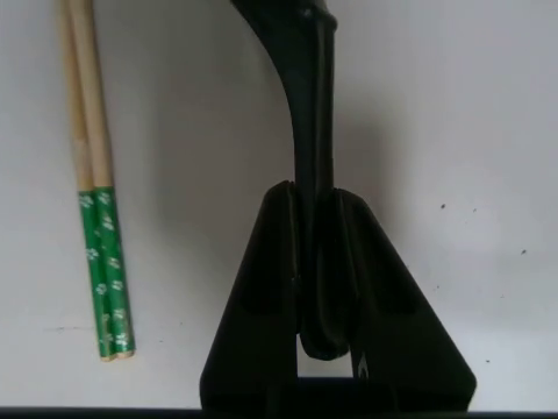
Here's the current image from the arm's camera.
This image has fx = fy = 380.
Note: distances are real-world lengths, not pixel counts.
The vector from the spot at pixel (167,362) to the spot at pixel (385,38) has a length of 0.174 meters.
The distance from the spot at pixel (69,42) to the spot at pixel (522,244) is 0.221 meters.
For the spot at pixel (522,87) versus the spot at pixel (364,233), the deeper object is the spot at pixel (522,87).
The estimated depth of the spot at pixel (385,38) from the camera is 0.160 meters.
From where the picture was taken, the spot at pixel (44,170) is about 0.175 meters away.
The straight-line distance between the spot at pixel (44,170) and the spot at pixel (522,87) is 0.214 meters.
